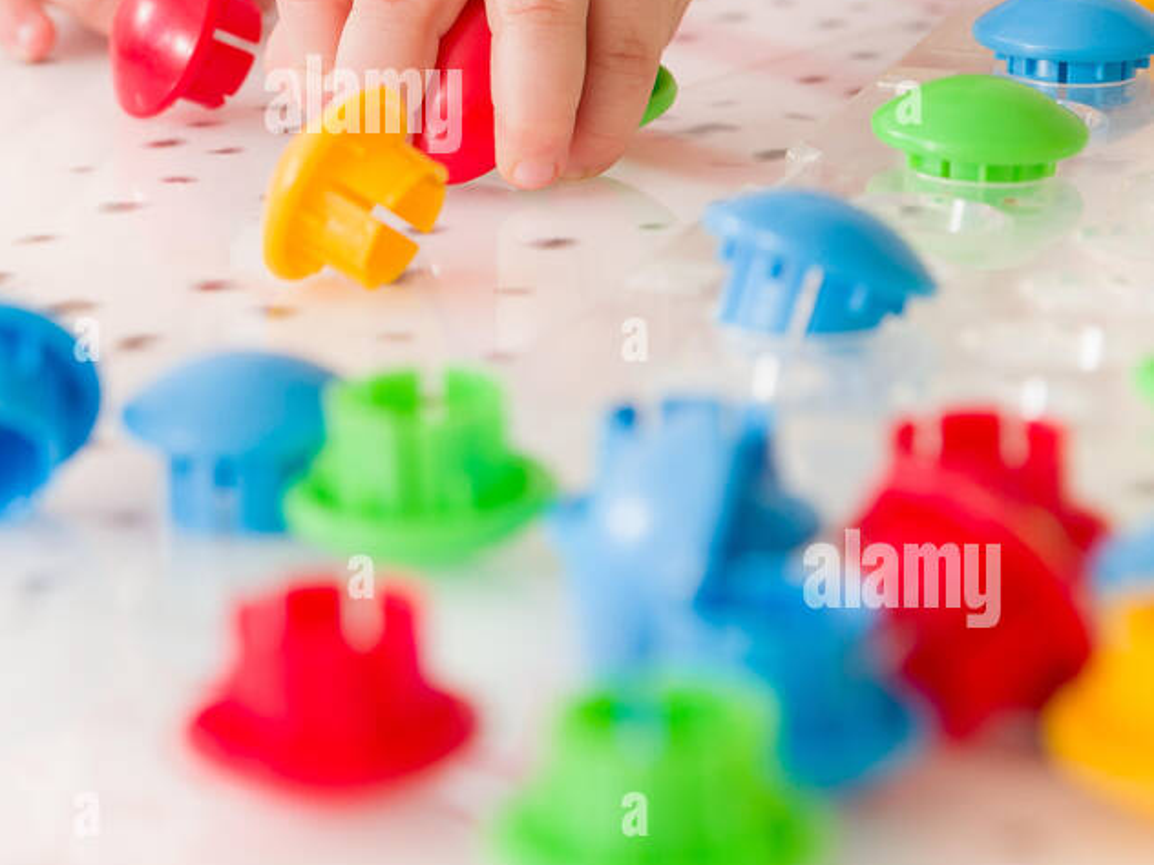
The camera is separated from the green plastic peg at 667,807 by 0.392 m.
